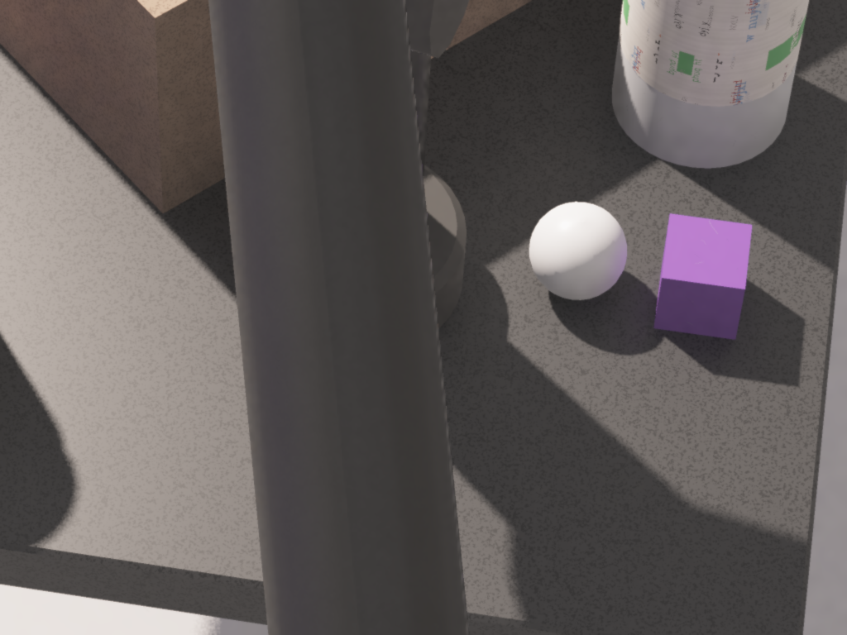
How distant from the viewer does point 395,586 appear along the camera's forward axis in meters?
0.83

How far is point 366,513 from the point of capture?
831 mm

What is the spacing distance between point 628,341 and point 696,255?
4.6 cm

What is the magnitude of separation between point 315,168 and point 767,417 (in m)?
0.49

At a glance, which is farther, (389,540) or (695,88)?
(695,88)

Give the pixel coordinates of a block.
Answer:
(703, 276)

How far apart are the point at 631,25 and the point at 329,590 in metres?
0.55

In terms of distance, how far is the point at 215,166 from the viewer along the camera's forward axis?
53.03 inches

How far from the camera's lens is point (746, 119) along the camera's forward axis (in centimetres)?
135.0

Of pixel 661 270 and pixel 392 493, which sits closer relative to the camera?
pixel 392 493

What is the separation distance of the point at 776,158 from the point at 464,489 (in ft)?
0.72

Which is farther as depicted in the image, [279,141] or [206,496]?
[206,496]

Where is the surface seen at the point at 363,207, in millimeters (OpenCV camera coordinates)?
(-16, -29, 840)

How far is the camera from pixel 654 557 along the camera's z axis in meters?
1.25

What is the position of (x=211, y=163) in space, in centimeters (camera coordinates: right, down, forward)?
(-8.8, -6.4, 134.3)

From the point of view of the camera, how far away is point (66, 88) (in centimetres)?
136.2

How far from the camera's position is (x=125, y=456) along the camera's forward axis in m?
1.27

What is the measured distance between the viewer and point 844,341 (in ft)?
7.23
